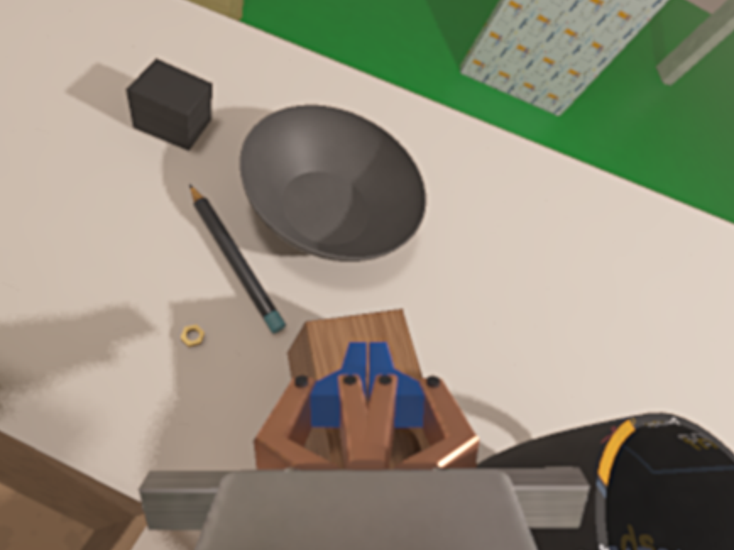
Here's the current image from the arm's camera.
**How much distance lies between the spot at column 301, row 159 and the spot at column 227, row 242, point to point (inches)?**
3.3 inches

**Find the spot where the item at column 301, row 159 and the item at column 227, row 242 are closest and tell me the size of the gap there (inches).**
0.8 inches

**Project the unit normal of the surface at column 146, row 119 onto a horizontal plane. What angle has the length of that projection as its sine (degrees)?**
90 degrees

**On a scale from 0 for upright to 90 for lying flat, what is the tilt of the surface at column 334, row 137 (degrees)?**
41 degrees

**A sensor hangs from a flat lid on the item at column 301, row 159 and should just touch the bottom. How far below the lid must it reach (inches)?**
1.3 inches

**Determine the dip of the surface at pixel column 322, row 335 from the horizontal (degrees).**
0 degrees

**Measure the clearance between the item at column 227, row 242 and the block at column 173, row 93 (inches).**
1.1 inches

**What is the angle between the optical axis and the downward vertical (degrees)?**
33 degrees

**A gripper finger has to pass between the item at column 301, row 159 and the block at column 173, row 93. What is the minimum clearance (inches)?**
1.4 inches

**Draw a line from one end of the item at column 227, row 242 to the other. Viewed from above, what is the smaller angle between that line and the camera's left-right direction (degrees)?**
53 degrees

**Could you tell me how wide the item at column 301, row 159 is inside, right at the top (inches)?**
4.5 inches

